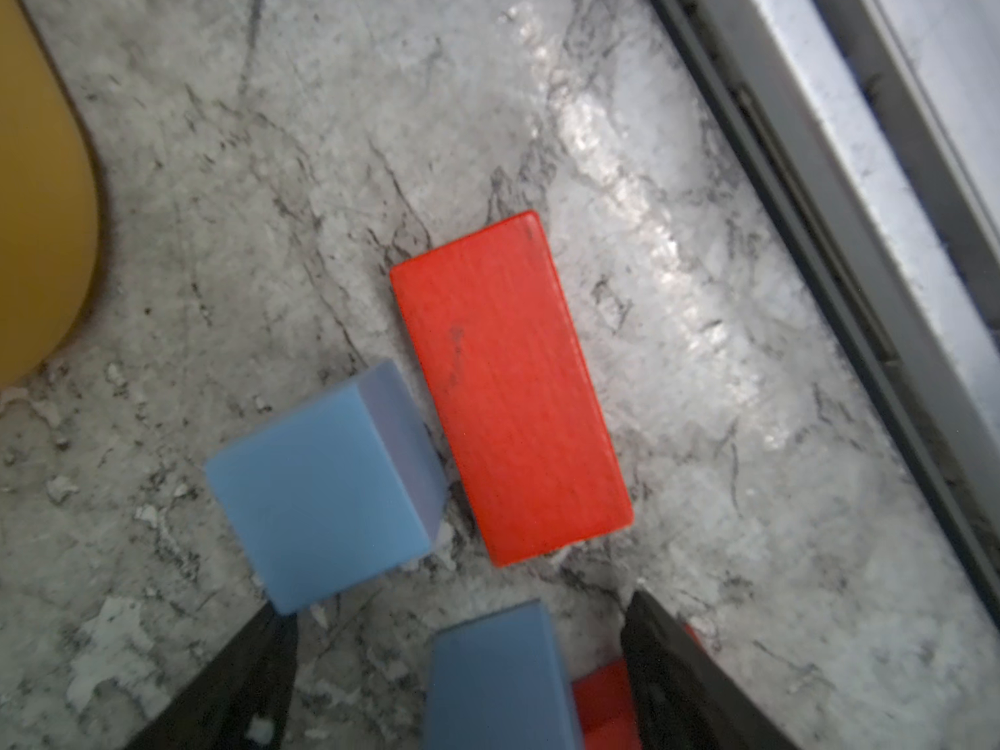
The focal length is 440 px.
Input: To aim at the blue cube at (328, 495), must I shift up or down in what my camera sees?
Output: up
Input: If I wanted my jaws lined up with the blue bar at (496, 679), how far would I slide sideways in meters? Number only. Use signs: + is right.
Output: 0.009
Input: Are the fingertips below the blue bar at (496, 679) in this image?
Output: no
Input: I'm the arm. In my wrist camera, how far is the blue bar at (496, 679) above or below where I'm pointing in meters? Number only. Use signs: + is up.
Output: -0.004
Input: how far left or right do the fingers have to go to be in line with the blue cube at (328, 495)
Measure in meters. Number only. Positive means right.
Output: -0.020
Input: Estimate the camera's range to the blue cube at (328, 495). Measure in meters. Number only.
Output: 0.071
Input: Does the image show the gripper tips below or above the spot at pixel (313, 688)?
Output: above
